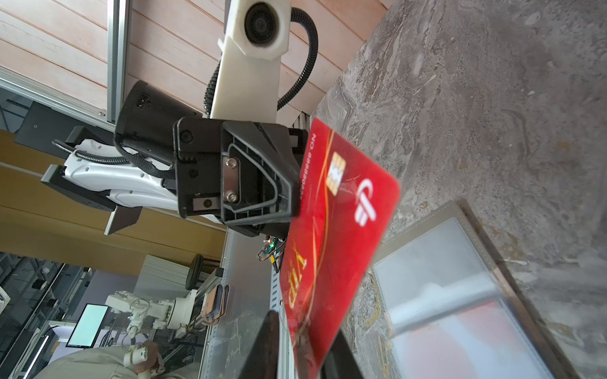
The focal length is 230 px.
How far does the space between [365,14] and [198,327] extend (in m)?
1.00

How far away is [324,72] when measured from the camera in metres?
0.56

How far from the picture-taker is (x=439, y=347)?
17.2 cm

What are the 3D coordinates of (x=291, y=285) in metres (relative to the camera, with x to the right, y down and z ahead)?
(-0.006, 0.040, 0.103)

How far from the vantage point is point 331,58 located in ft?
1.77

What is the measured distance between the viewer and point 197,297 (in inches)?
35.69

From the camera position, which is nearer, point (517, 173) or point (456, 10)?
point (517, 173)

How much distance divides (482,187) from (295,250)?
17.9cm

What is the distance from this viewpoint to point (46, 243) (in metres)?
1.97

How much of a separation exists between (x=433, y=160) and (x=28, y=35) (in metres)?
0.81

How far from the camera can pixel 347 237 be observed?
6.6 cm

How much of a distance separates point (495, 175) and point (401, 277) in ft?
0.37

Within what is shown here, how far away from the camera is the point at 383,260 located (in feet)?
0.80

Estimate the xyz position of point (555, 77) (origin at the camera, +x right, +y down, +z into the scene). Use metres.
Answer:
(0.188, -0.078, 0.177)

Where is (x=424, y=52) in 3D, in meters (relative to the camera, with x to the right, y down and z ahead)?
(0.157, -0.168, 0.305)

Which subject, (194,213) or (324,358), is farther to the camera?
(194,213)

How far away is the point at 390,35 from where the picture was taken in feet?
1.26

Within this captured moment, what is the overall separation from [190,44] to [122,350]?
1.04 meters

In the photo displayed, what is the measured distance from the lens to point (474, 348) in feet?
0.51

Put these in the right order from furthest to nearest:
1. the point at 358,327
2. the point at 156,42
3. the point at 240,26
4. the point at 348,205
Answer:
the point at 156,42
the point at 358,327
the point at 240,26
the point at 348,205

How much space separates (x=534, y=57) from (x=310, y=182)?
234 mm

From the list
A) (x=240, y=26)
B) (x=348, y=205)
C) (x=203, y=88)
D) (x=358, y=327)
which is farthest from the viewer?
(x=203, y=88)

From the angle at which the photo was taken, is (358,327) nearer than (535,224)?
No
